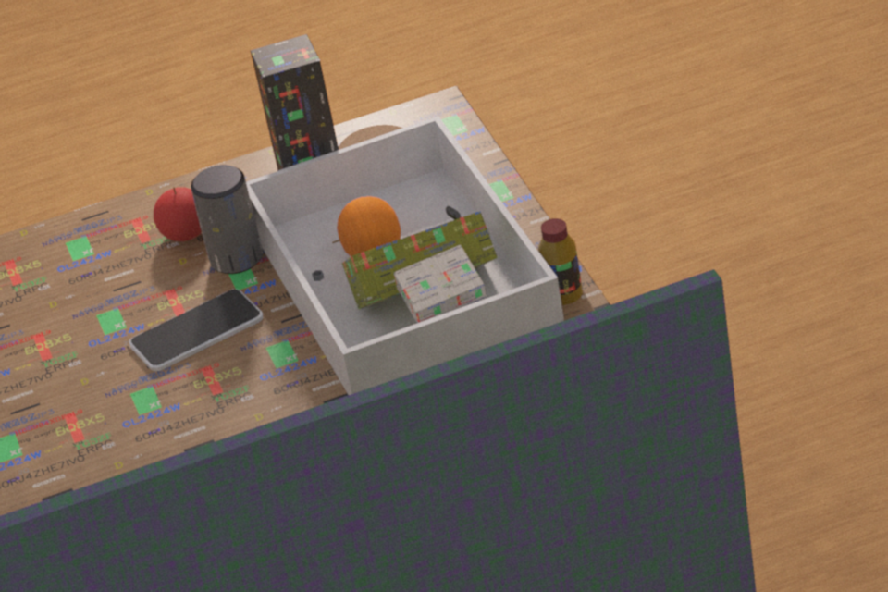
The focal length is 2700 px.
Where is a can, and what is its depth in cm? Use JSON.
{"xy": [227, 219], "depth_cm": 321.9}
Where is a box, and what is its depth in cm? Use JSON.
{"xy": [411, 251], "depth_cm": 311.2}
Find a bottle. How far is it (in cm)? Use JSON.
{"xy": [561, 259], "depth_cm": 309.0}
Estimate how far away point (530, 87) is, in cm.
479.4
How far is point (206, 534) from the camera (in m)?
2.646
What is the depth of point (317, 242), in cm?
329.4
